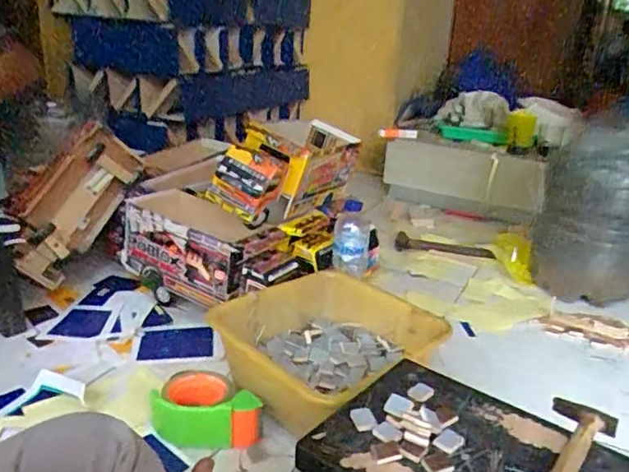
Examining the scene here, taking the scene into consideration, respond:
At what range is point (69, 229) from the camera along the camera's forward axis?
1177mm

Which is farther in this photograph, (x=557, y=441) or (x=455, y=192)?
(x=455, y=192)

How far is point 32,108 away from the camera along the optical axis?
129.4 centimetres

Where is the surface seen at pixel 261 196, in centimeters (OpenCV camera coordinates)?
(-8.6, -6.4, 94.6)

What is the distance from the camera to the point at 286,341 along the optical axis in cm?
82.2

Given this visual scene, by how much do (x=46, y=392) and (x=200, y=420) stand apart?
0.853 ft

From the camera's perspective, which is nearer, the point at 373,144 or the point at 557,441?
the point at 557,441

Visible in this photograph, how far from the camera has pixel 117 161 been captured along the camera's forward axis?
3.850 ft

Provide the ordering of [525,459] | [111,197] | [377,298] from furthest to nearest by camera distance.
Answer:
[111,197], [377,298], [525,459]

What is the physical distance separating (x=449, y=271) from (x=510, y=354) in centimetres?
29.9

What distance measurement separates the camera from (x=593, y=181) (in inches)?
42.73

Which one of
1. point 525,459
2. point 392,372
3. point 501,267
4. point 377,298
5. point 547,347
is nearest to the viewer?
point 525,459

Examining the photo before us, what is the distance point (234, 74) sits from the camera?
1689 millimetres

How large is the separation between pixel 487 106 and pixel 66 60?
3.853ft

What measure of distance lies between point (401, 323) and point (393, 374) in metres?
0.18

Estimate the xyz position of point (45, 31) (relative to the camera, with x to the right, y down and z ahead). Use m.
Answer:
(-0.698, -0.532, 1.531)

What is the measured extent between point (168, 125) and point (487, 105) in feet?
2.91

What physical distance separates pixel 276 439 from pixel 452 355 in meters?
0.37

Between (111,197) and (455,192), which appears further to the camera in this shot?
(455,192)

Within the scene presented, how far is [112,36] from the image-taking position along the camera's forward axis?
5.015ft

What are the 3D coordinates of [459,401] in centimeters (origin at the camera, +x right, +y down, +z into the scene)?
(16.1, 18.4, 62.3)

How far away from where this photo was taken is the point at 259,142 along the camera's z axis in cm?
98.0

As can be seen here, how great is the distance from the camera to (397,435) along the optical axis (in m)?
0.56
